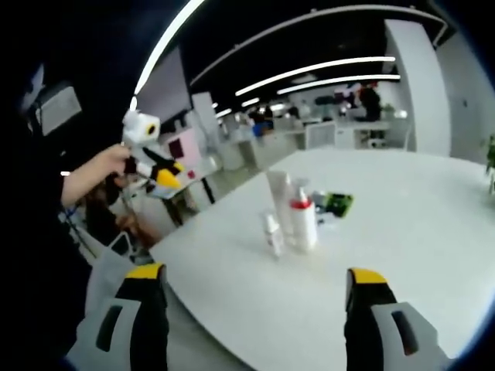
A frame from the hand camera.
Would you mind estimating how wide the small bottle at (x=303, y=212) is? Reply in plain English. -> The real width of the small bottle at (x=303, y=212) is roughly 4.9 centimetres.
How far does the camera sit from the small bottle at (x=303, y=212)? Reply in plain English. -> The camera sees the small bottle at (x=303, y=212) at a depth of 29.8 centimetres.
